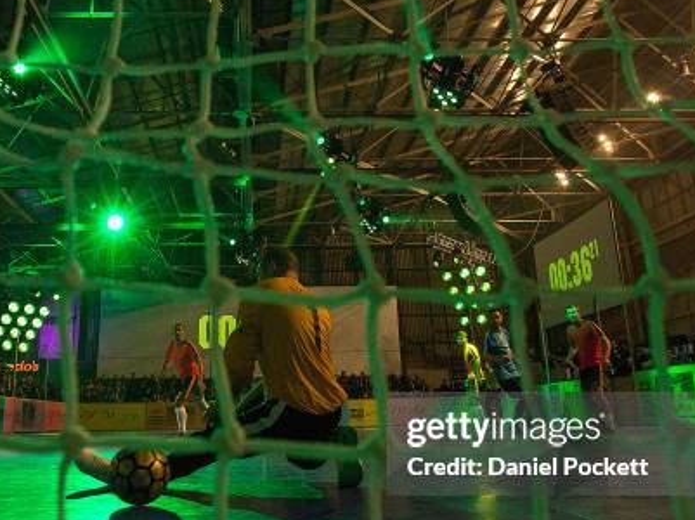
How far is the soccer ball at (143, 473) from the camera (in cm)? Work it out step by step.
Endpoints: (110, 475), (170, 475)
Actual span ≈ 29.0 cm
Span in pixels = 170 - 110 = 60 px
Focal length ≈ 540 px
Distance = focal length · actual span / span in pixels = 540 · 29.0 / 60 = 261.0 cm
